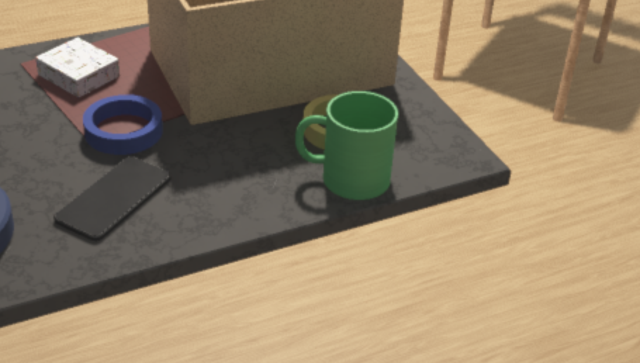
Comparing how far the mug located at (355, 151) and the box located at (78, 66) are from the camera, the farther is the box.
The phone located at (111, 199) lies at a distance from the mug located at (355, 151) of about 0.29 meters.
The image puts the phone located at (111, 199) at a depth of 1.17 meters.
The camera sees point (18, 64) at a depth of 1.40 meters.
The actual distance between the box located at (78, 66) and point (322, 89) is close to 0.33 meters.
